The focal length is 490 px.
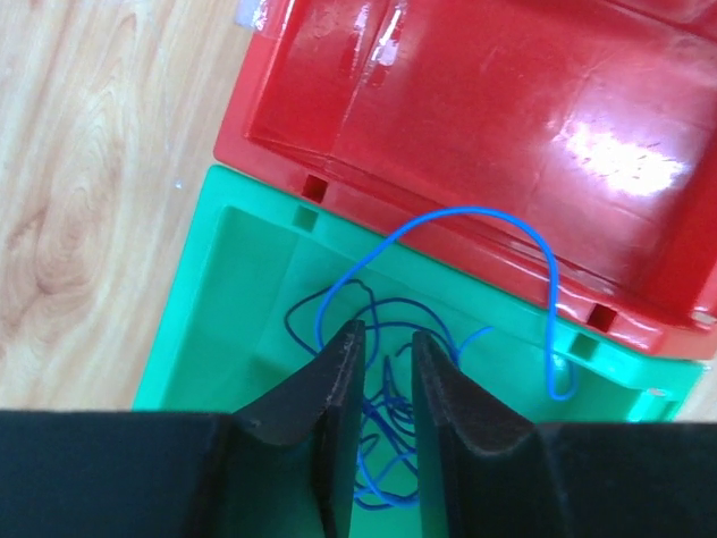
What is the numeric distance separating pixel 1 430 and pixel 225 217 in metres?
0.126

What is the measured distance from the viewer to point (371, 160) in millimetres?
214

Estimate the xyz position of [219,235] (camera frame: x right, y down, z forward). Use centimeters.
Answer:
(-4.4, -1.1, 15.9)

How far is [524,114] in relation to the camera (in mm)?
198

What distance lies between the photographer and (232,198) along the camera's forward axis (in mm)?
153

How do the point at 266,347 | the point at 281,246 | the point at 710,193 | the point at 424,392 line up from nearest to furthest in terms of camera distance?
the point at 424,392, the point at 710,193, the point at 281,246, the point at 266,347

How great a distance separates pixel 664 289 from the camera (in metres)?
0.174

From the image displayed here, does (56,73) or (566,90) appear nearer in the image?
(566,90)

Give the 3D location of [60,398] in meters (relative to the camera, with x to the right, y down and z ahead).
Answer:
(-0.166, 0.073, 0.282)

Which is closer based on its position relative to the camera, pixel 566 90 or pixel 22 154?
pixel 566 90

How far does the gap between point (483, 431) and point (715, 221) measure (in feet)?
0.462

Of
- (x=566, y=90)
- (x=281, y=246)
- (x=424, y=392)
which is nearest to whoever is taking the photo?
(x=424, y=392)

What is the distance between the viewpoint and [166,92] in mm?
238

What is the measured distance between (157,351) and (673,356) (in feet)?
0.542

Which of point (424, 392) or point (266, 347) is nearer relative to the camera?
point (424, 392)

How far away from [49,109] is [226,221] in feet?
0.531

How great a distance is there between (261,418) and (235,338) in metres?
0.139

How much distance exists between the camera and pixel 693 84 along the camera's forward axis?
18.1 centimetres

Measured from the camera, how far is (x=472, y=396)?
9.0cm

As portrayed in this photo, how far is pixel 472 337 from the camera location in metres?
0.215

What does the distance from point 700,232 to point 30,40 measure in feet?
1.025

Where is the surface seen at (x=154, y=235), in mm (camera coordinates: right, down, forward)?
(-101, -17, 252)

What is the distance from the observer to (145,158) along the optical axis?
0.246 m
